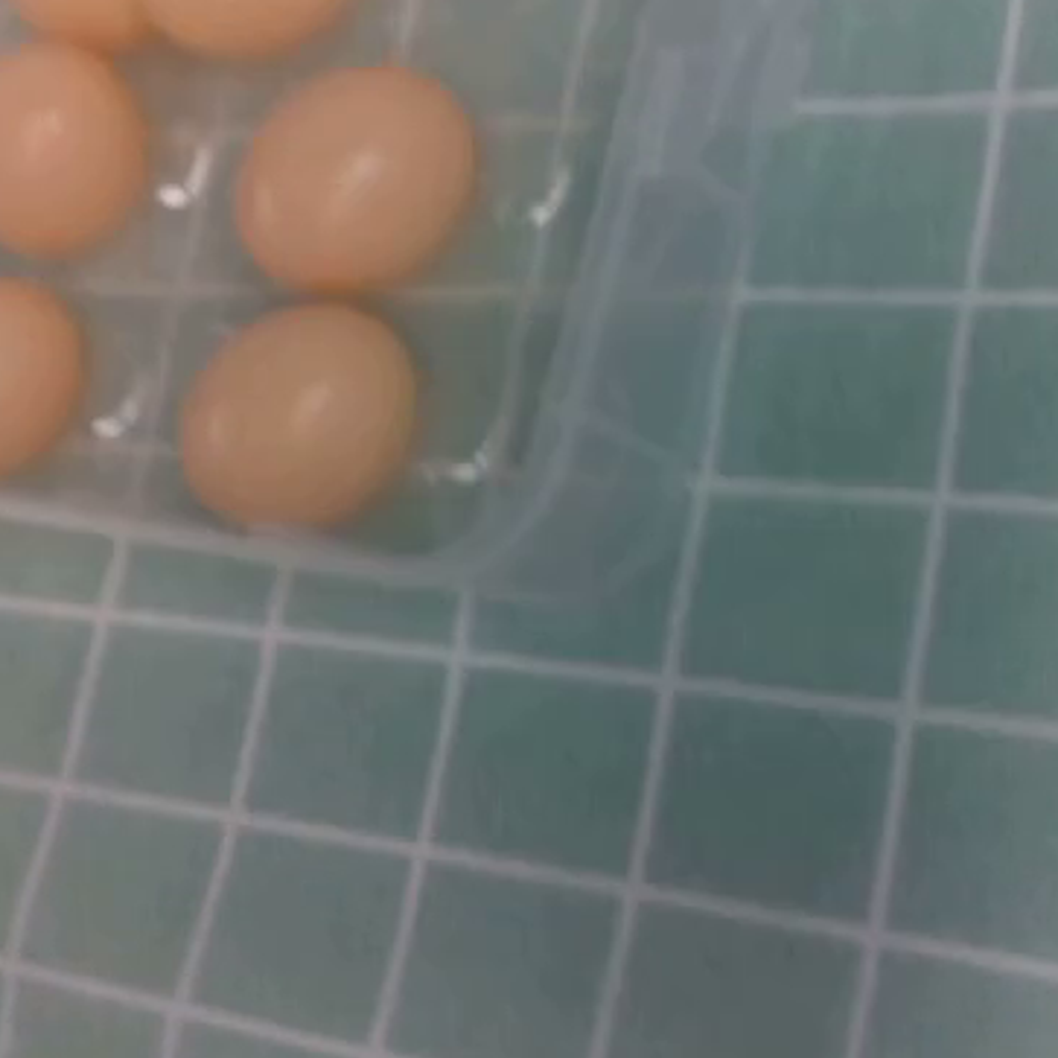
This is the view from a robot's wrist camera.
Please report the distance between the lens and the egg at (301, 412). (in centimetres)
34

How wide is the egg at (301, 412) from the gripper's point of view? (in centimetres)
5

